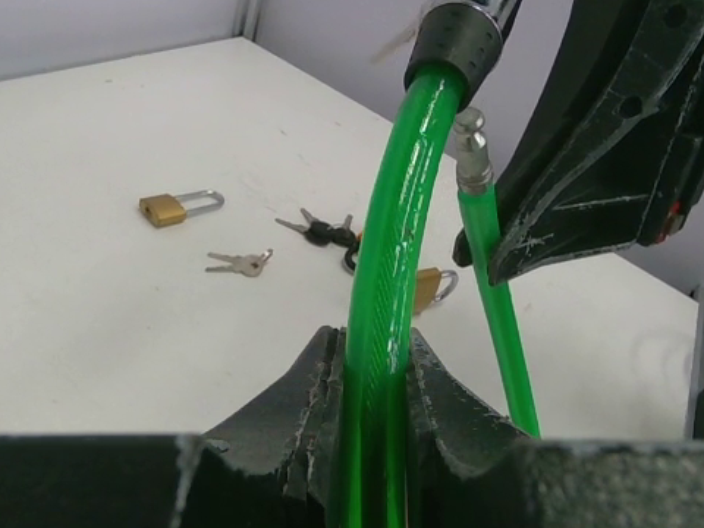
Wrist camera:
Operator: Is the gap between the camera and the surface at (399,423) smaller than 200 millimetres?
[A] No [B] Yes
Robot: [B]
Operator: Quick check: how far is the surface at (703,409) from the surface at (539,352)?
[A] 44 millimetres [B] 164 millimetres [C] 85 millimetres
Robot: [B]
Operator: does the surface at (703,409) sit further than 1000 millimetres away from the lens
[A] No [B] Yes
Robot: [A]
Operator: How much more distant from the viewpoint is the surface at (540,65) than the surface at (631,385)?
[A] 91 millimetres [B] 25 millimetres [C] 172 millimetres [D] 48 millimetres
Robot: [C]
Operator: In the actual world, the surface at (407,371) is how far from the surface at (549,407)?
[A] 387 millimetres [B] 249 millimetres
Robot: [A]
